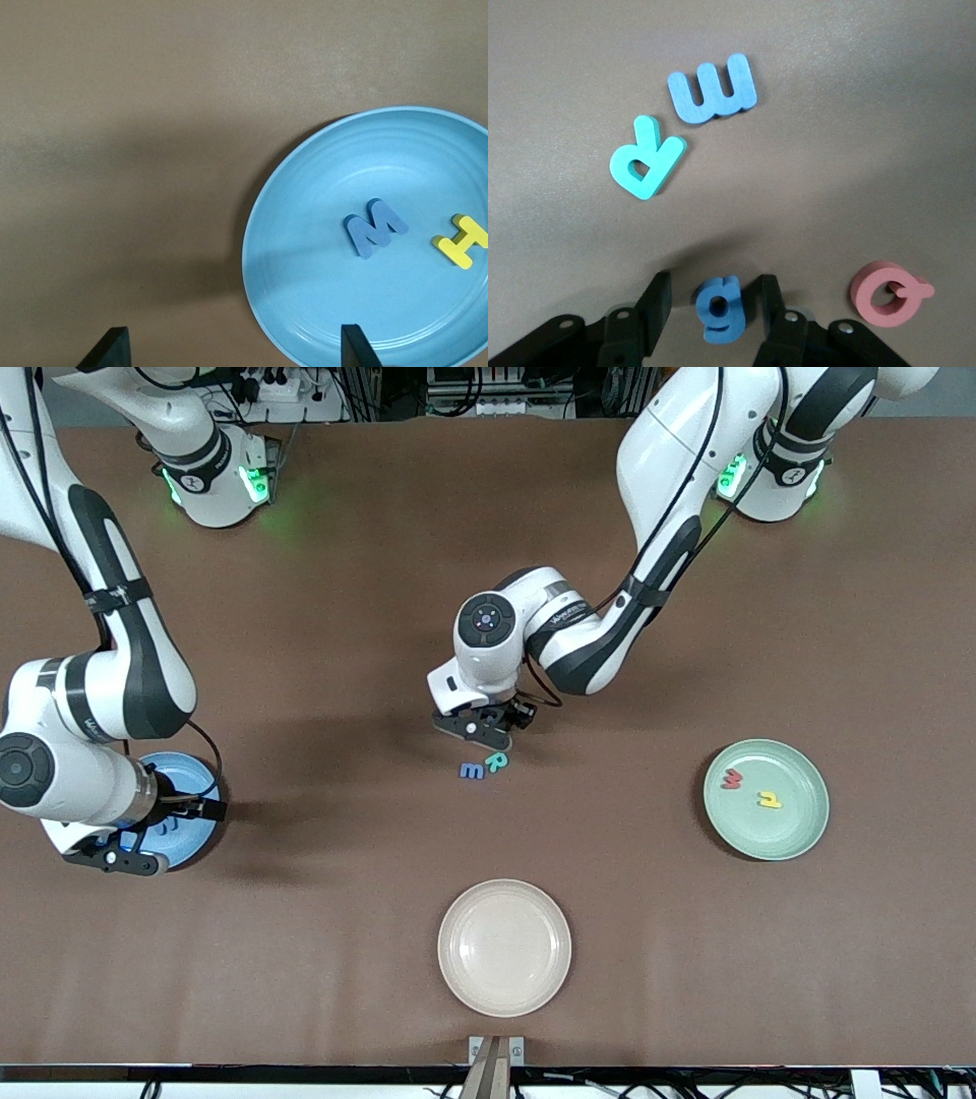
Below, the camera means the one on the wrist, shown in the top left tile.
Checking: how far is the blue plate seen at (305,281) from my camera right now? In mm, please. Somewhere near 255 mm.
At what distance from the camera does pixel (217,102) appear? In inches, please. About 9.4 in from the camera.
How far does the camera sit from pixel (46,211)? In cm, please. 25.5 cm, roughly.
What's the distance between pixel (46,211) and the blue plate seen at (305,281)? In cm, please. Best guess: 18.9 cm.
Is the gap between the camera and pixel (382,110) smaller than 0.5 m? Yep
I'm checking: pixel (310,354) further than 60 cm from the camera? Nope
